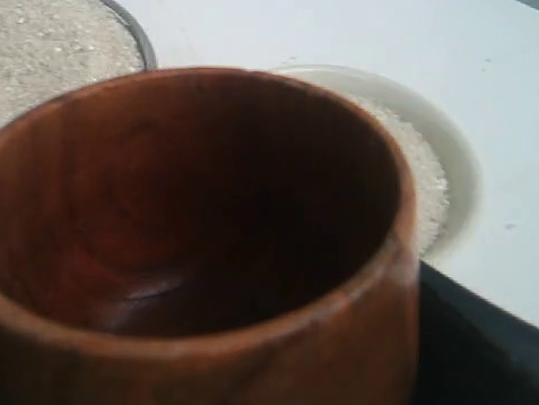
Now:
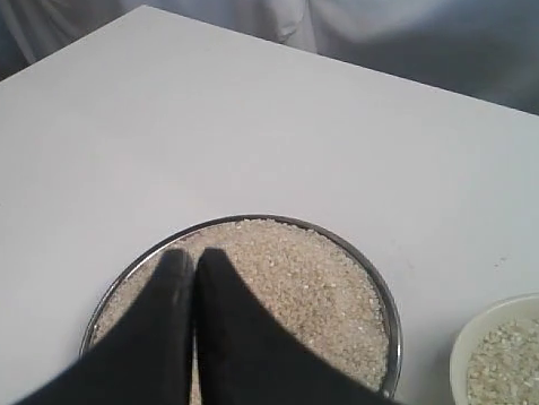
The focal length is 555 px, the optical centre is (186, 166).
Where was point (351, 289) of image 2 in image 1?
[112, 55]
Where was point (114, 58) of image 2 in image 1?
out of view
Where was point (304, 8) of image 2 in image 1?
out of view
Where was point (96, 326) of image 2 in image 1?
out of view
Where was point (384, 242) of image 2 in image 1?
[171, 28]
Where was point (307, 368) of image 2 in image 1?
on the gripper
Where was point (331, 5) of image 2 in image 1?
out of view
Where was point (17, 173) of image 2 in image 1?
out of view
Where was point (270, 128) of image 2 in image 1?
out of view
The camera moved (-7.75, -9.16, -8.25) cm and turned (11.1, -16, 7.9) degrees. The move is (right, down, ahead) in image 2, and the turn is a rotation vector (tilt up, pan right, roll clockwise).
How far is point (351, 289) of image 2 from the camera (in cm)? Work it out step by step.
Match in image 1: (112, 55)
Lens distortion: small
Corrected for the turn = (112, 55) rotated by (-11.1, 16, -7.9) degrees = (261, 165)
Parallax in y = 165 - 289 = -124 px
Pixels from centre = 165 - 166 = -1 px
Depth = (focal length * move down - pixels from centre * move ahead) / parallax = (555 * (-9.16) - (-1) * (-8.25)) / (-124) = (-5083.8 - 8.25) / (-124) = -5092.05 / (-124) = 41.1 cm
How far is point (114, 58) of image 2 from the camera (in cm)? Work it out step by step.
Match in image 1: out of view, so can't triangulate
Depth: about 93.6 cm
